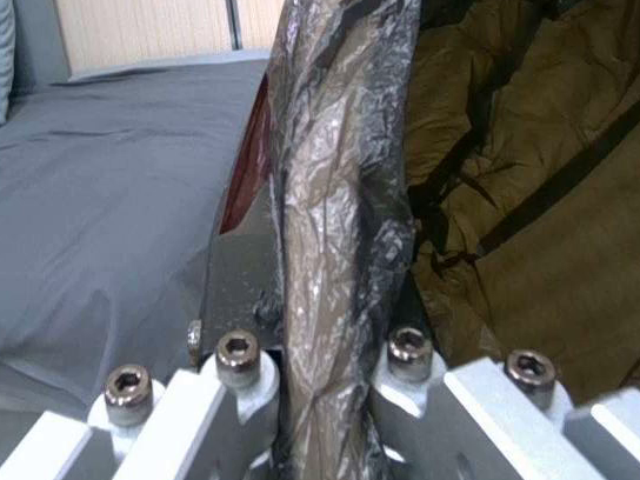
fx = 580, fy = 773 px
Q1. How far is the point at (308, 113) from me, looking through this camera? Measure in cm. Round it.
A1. 11

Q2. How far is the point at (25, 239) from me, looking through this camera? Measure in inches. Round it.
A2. 28

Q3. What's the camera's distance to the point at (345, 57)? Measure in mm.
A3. 109

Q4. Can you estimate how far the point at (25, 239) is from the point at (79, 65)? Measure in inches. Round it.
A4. 33

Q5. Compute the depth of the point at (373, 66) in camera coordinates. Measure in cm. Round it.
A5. 11

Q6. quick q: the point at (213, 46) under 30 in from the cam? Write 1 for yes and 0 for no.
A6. 0

